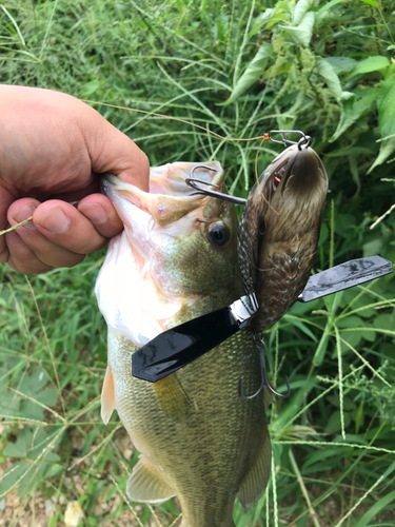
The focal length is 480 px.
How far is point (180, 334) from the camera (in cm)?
28.6
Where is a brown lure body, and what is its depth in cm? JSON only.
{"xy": [281, 231], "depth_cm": 22.9}
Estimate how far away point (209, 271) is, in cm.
33.0
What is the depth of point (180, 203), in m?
0.317
